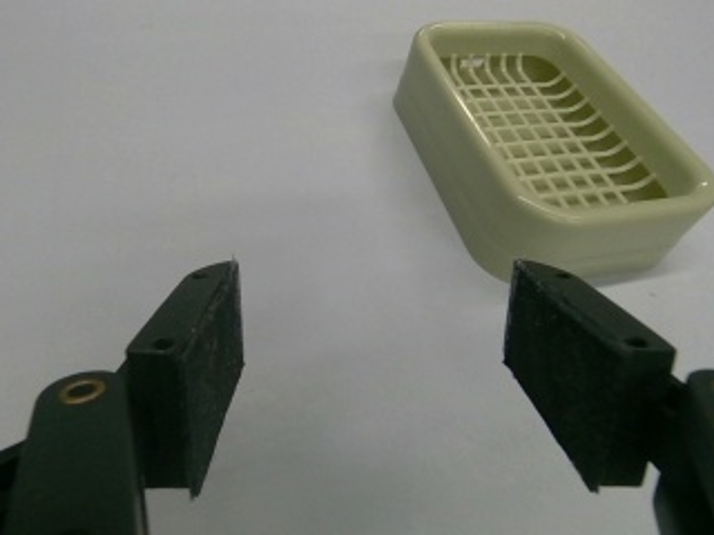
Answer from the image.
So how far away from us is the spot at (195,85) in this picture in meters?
About 0.213 m.
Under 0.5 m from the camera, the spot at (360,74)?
Yes.
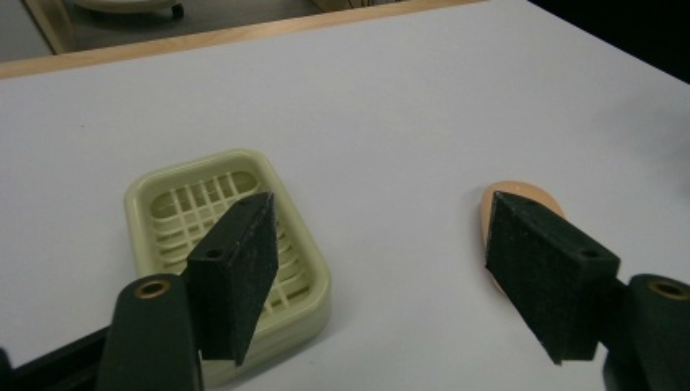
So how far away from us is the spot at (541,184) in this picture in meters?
About 0.276 m.
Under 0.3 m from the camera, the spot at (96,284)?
Yes.
